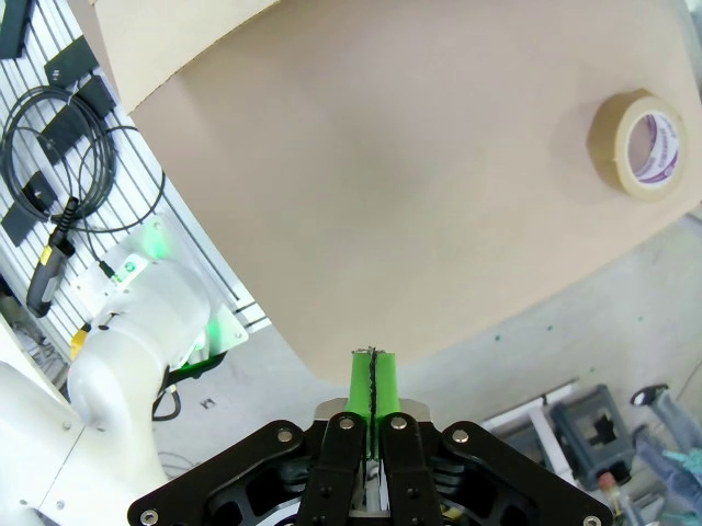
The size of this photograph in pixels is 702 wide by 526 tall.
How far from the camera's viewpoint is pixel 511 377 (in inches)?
63.91

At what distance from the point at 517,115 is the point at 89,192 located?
577 millimetres

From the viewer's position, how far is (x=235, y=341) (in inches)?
23.78

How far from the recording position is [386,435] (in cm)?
9.8

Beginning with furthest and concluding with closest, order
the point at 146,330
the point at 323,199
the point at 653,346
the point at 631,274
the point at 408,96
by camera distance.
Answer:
1. the point at 653,346
2. the point at 631,274
3. the point at 146,330
4. the point at 323,199
5. the point at 408,96

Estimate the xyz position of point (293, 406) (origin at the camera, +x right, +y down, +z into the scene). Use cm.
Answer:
(-26.1, 59.3, 167.2)

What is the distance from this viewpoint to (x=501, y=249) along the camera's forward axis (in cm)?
40.4

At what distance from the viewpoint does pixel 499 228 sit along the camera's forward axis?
394 mm

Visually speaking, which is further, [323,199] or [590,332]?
[590,332]

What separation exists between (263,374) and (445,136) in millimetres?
1438

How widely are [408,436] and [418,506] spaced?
0.025m

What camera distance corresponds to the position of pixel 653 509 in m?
2.201

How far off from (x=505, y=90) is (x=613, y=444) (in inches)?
72.75

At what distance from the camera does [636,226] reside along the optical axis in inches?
15.42

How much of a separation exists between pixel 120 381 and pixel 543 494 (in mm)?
405

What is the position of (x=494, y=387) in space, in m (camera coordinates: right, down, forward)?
(0.626, 0.516, 1.644)

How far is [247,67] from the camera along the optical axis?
0.325 meters

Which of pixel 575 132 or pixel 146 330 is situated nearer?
pixel 575 132

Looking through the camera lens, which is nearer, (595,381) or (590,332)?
(590,332)

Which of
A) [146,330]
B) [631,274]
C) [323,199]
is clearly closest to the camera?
[323,199]

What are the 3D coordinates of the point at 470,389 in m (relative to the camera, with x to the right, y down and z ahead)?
(0.513, 0.519, 1.645)

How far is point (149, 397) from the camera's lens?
39.4 cm

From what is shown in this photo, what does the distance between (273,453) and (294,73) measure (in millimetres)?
328
